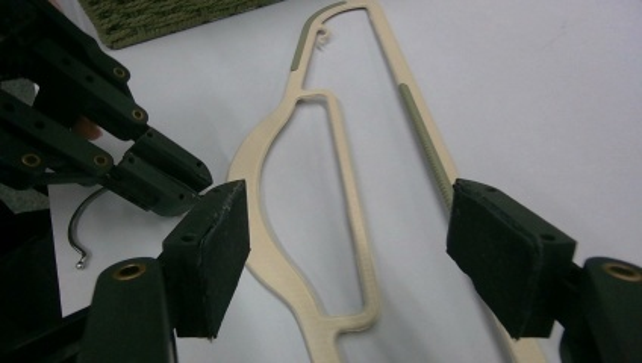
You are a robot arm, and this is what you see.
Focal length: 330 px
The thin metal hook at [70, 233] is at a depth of 16.9 cm.
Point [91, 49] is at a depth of 14.9 cm.
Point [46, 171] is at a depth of 12.4 cm.
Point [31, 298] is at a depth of 24.9 cm.
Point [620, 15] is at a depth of 29.0 cm.
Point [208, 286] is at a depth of 6.9 cm.
